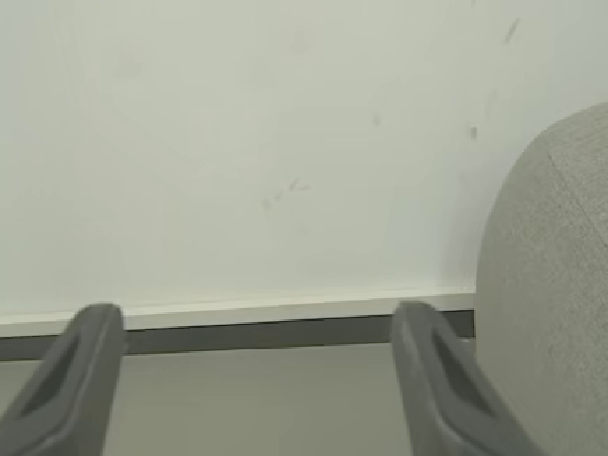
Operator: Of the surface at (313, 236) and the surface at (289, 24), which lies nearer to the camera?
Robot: the surface at (289, 24)
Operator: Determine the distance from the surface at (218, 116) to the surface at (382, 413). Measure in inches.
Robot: 13.7 inches
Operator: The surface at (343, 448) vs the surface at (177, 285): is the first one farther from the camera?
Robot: no
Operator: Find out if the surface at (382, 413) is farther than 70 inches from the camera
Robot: no
